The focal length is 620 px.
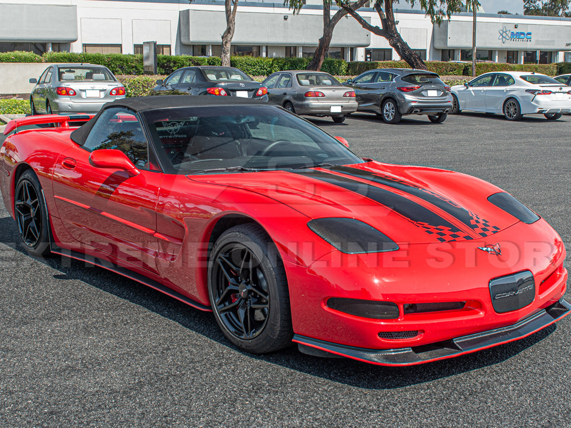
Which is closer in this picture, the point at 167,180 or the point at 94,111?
the point at 167,180

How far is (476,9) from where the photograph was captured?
3661cm

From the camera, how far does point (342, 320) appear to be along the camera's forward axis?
2.71 m

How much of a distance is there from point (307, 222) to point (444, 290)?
2.26ft

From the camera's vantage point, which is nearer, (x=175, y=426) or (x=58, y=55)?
(x=175, y=426)

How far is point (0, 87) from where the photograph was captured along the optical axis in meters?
26.8

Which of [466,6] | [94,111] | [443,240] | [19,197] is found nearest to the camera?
[443,240]

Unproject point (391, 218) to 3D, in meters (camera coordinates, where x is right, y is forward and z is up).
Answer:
(0.53, 3.07, -0.02)

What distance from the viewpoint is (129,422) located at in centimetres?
250

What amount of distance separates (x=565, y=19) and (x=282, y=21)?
109 feet

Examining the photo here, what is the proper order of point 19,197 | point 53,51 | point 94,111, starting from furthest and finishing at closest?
1. point 53,51
2. point 94,111
3. point 19,197

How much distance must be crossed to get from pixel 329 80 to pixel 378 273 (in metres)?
14.7

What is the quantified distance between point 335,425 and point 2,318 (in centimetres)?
218

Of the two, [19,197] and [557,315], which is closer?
[557,315]

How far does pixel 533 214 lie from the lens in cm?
356

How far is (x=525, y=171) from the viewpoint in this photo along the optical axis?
907cm

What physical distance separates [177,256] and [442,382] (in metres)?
1.56

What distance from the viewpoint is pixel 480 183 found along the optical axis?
3.90 meters

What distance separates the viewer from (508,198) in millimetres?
3659

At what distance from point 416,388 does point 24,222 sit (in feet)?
11.4

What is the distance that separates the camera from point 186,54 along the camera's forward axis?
50010mm

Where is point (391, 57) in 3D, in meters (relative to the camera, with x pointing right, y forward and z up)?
(10.41, 60.67, 15.45)

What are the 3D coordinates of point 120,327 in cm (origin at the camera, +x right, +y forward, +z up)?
(-93, 347, -64)
